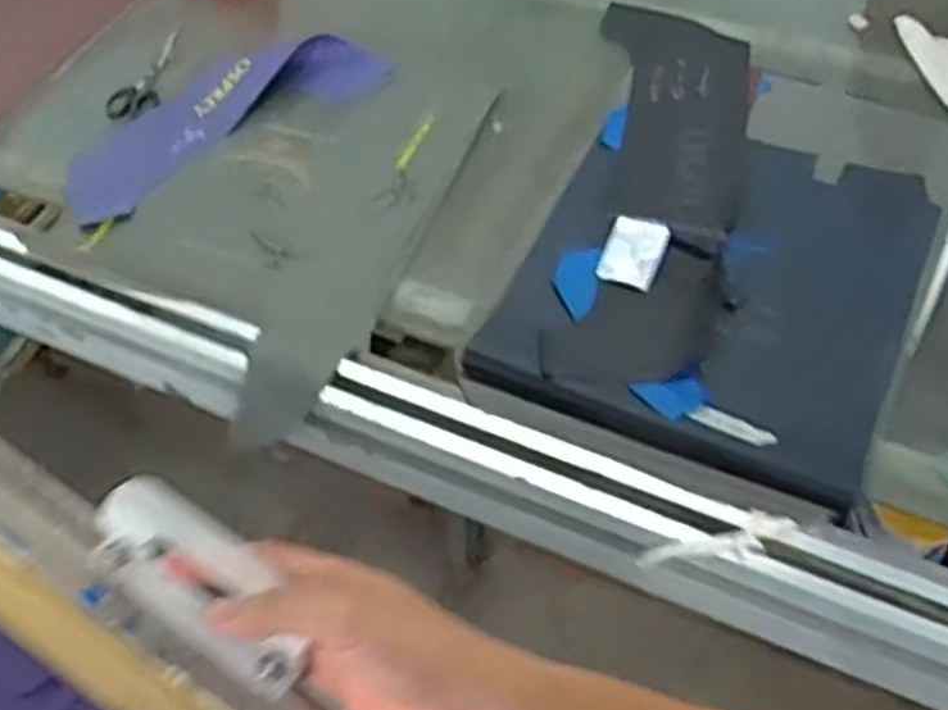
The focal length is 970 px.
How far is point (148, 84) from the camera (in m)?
1.20
